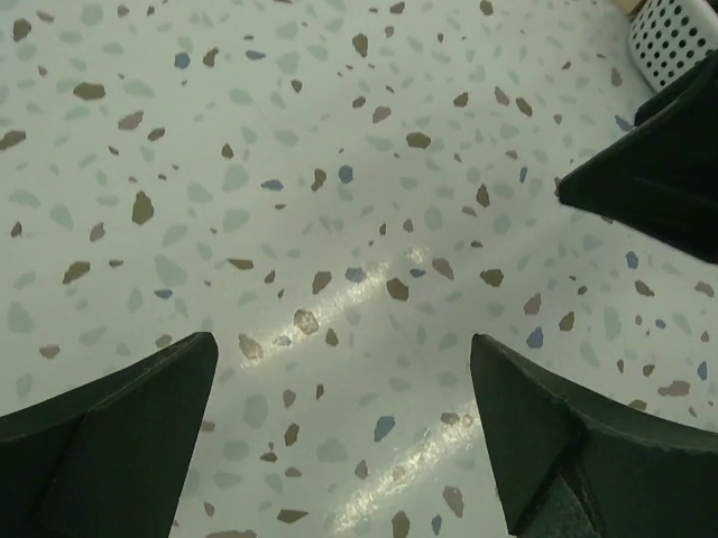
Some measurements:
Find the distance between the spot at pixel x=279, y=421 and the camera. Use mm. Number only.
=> 284
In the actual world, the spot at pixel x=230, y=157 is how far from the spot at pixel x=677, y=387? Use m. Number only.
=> 0.397
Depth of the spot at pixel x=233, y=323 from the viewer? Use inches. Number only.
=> 11.7
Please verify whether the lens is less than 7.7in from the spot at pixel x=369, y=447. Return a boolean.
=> False
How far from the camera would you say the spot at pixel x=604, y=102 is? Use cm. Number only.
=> 42.3
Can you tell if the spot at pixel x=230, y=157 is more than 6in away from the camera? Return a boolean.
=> True
